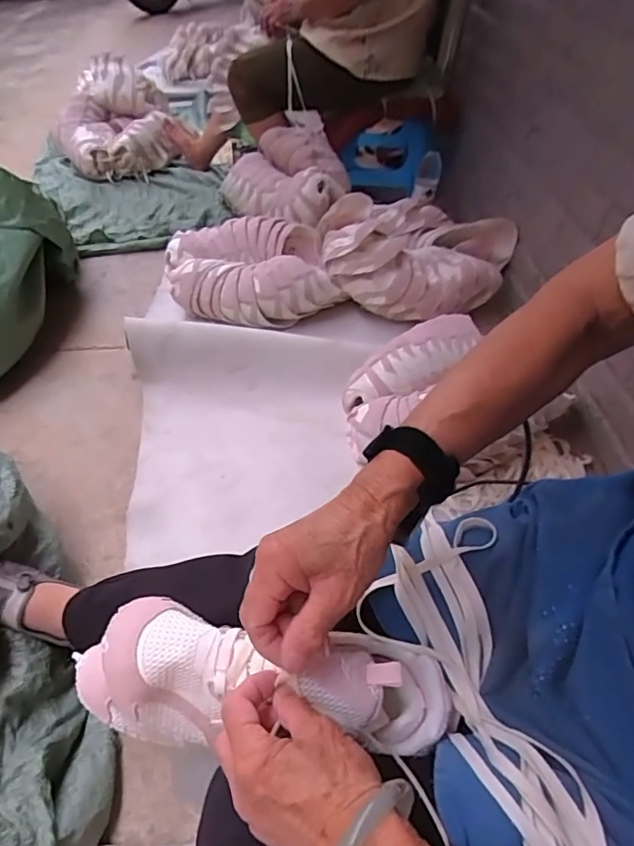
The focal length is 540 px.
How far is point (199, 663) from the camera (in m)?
0.357
